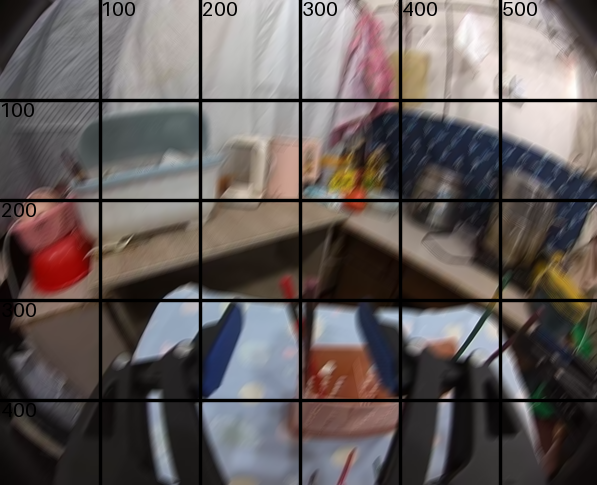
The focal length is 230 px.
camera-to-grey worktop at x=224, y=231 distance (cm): 58.6
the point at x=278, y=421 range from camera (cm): 24.3
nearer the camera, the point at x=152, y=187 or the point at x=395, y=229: point at x=152, y=187
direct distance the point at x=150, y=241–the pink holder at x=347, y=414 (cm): 54.7
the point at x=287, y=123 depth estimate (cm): 94.4
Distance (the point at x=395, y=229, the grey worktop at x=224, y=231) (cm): 61.9
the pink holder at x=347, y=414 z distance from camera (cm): 17.6
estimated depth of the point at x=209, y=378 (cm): 6.3
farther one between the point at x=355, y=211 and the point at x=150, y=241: point at x=355, y=211
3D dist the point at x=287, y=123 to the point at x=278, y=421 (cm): 105.2
